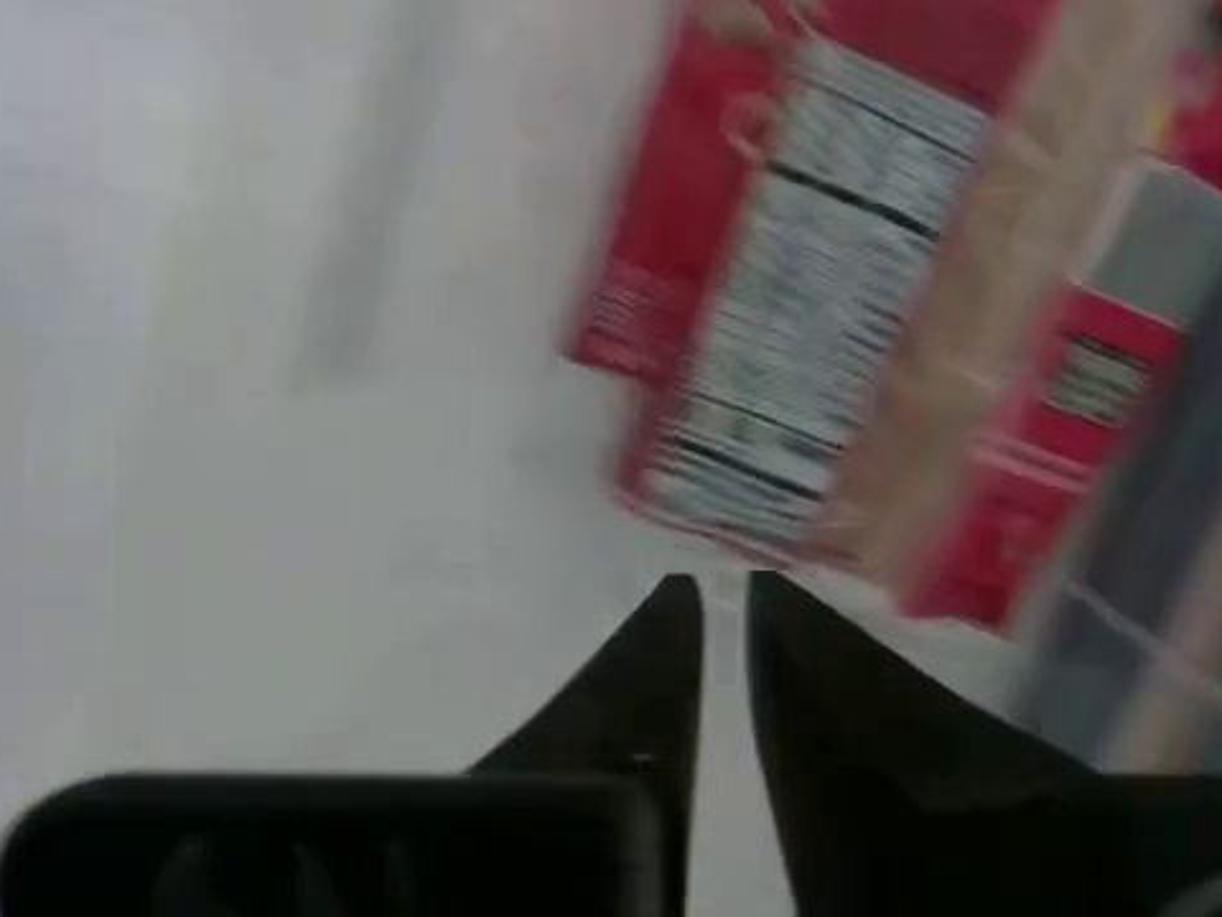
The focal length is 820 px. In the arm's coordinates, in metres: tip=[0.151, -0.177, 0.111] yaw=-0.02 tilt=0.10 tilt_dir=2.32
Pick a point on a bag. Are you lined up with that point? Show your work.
Bag: pixel (800, 306)
Where the gripper would land: (710, 434)
Gap right in the picture: about 0.019 m
Gap up in the picture: about 0.030 m
Picture right, in the arm's axes = (cos(yaw), sin(yaw)) = (cos(-0.02), sin(-0.02)) = (1.000, -0.020)
Picture up, in the arm's axes = (-sin(yaw), cos(yaw)) = (0.020, 1.000)
Move = gap right * picture right + gap up * picture up = 0.019 * (1.000, -0.020) + 0.030 * (0.020, 1.000) = (0.020, 0.030) m
Goal = tip + move = (0.151, -0.177) + (0.020, 0.030) = (0.171, -0.147) m
Distance to move = sqrt(0.020^2 + 0.030^2) = 0.036 m
Lined up (within 0.02 m)? 0.036 >= 0.02, so no
